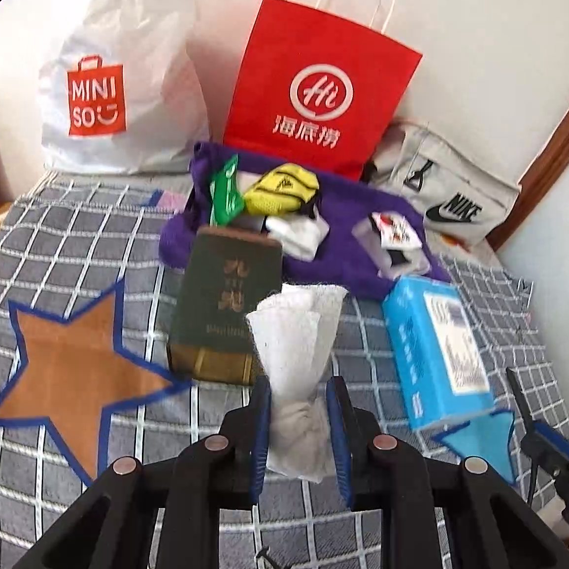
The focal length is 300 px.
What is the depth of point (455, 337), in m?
0.285
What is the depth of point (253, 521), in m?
0.181
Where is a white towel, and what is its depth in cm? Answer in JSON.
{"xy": [299, 355], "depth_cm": 12.0}
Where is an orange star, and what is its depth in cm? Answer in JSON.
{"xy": [72, 360], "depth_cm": 19.8}
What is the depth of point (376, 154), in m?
0.454
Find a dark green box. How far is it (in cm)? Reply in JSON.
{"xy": [225, 306], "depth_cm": 21.0}
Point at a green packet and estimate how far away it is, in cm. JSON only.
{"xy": [225, 198], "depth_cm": 31.4}
